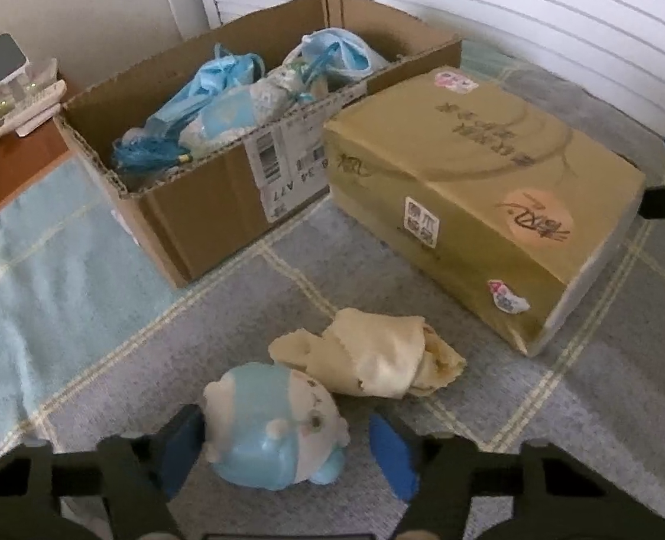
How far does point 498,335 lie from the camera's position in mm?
189

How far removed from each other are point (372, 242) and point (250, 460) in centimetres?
13.5

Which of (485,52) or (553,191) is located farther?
(485,52)

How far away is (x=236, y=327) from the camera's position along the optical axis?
0.674 feet

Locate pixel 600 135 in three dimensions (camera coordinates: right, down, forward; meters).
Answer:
(0.199, -0.102, 0.270)

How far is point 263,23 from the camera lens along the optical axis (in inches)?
11.46

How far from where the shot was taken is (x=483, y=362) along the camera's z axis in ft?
0.601

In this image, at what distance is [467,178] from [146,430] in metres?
0.175

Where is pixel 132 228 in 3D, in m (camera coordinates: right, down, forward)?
(-0.107, -0.024, 0.220)

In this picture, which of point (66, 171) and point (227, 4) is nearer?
point (66, 171)

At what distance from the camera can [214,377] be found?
0.190 m

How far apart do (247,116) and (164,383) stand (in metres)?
0.142

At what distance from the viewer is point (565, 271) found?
13.8cm

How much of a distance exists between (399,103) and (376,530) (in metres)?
0.189

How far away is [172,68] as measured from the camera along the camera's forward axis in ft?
0.879

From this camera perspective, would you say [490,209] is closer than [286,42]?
Yes

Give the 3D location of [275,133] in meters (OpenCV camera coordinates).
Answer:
(-0.025, -0.063, 0.196)

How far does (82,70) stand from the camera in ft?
2.367

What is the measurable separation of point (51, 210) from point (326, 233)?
21.0 centimetres

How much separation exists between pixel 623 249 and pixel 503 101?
0.354 ft

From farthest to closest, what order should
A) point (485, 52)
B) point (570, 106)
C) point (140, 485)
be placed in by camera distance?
point (485, 52), point (570, 106), point (140, 485)

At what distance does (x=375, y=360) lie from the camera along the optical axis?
15.8 centimetres

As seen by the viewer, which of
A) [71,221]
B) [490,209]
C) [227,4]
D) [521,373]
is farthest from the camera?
[227,4]
